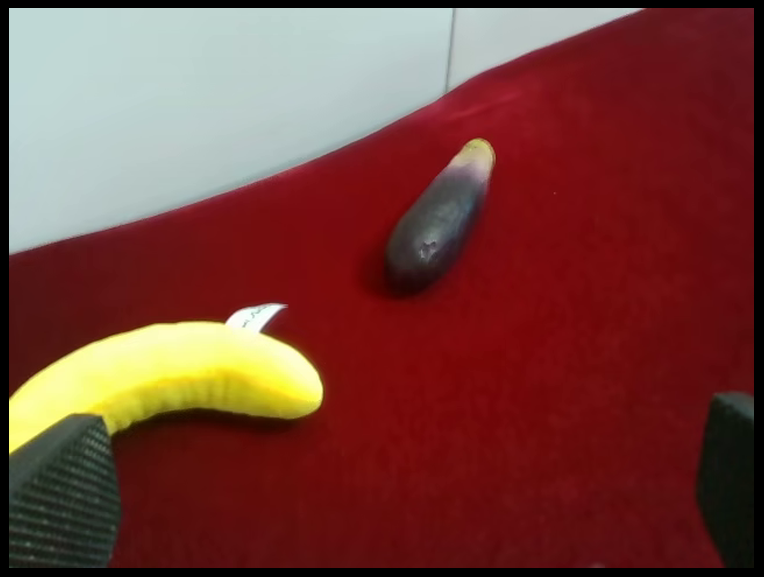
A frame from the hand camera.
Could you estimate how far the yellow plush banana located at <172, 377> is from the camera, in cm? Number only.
36.6
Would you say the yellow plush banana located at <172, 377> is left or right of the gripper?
left
